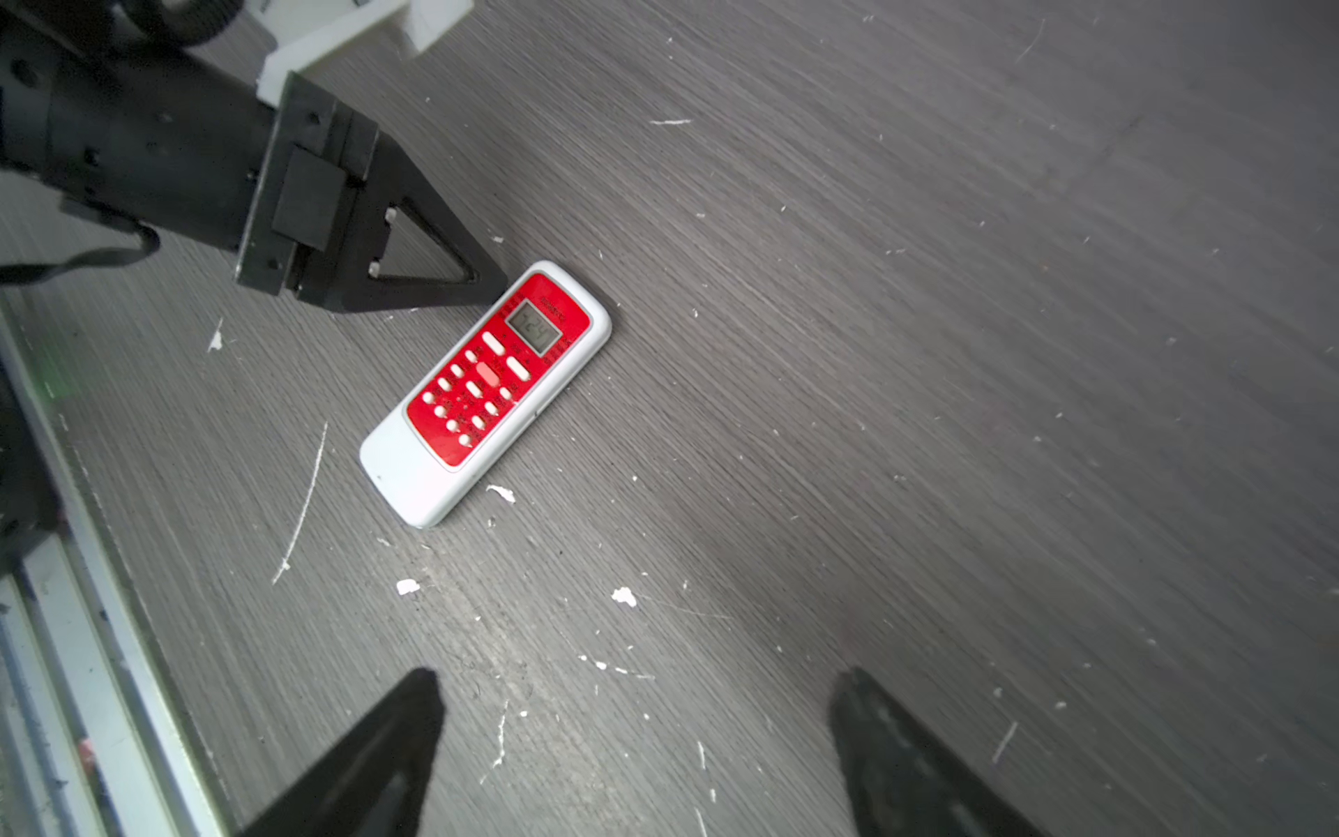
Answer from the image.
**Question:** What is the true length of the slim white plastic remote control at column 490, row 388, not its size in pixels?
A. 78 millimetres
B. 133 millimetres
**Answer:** B

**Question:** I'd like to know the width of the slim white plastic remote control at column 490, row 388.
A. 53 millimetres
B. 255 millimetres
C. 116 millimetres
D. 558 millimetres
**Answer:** A

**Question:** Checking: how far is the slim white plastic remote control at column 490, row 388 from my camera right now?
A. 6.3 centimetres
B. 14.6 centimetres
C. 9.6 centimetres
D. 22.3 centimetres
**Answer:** D

